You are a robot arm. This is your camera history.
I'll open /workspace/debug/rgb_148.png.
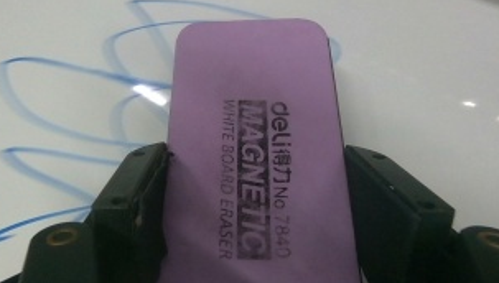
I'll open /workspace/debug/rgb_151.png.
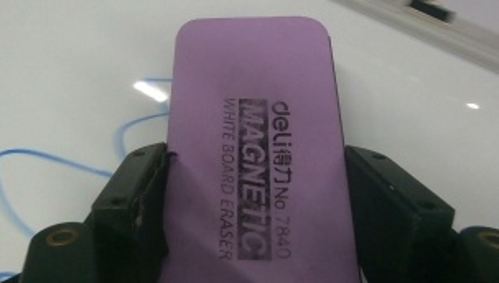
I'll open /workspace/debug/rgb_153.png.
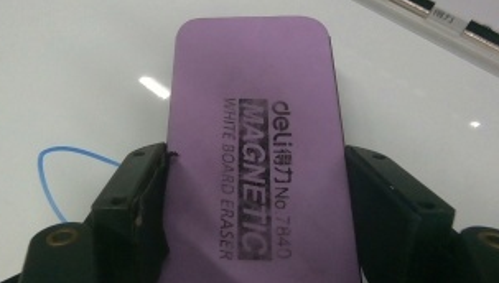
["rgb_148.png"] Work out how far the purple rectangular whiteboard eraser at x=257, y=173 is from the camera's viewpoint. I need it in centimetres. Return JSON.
{"result_cm": 8.6}
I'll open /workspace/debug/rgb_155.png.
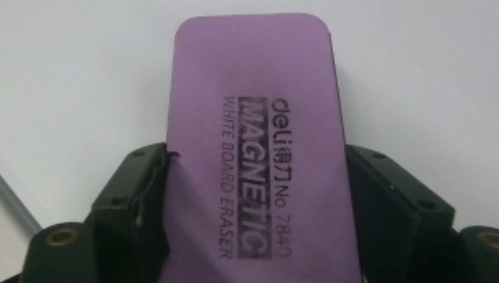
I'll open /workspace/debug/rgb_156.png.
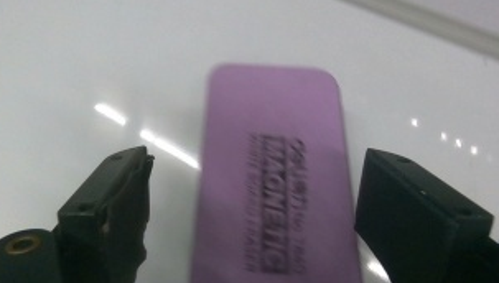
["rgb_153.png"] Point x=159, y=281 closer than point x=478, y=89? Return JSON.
{"result": true}
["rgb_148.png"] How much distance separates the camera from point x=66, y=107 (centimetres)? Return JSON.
{"result_cm": 13.9}
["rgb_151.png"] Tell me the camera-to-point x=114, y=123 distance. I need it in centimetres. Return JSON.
{"result_cm": 13.4}
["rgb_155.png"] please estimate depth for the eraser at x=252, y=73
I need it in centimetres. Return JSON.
{"result_cm": 9.6}
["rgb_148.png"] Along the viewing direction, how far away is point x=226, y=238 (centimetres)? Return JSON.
{"result_cm": 8.0}
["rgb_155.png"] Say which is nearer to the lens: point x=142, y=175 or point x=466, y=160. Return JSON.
{"result": "point x=142, y=175"}
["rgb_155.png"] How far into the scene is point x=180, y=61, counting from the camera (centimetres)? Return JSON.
{"result_cm": 9.7}
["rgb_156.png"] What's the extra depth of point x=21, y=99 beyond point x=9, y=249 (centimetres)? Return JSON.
{"result_cm": 9.7}
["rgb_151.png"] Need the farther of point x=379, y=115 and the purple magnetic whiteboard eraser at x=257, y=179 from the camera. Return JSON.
{"result": "point x=379, y=115"}
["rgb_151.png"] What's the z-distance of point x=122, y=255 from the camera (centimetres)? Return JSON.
{"result_cm": 6.6}
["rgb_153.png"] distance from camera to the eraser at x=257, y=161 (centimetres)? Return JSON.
{"result_cm": 8.7}
